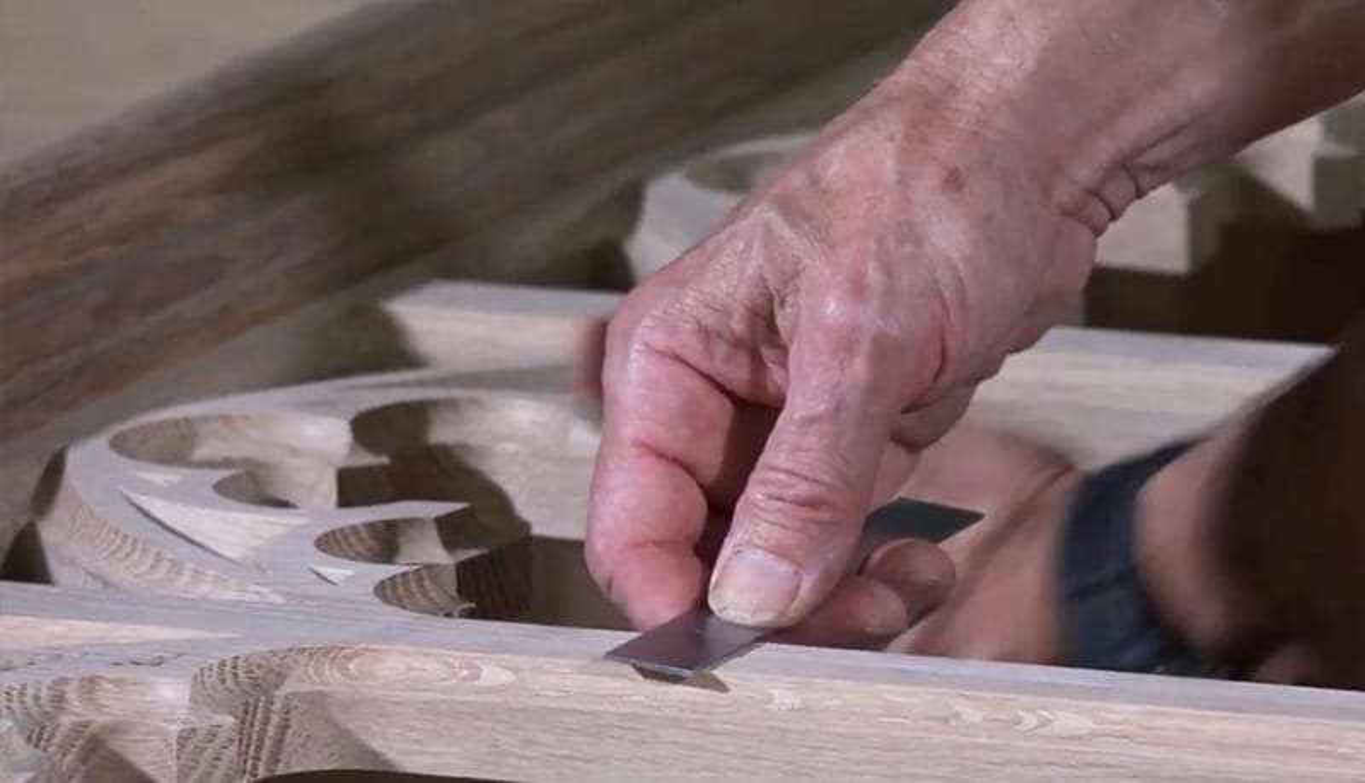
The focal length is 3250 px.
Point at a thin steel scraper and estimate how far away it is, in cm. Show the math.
Position in the image: (729, 638)
Edge pixels: (609, 659), (975, 512)
Apparent span = √((975 - 609)² + (659 - 512)²) = 394 px
Physical span ≈ 8.0 cm
Depth = focal length · physical span / apparent span = 3250 · 8.0 / 394 = 66.0 cm
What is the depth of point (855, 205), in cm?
72.7
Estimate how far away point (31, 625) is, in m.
0.654
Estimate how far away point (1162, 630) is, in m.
0.753
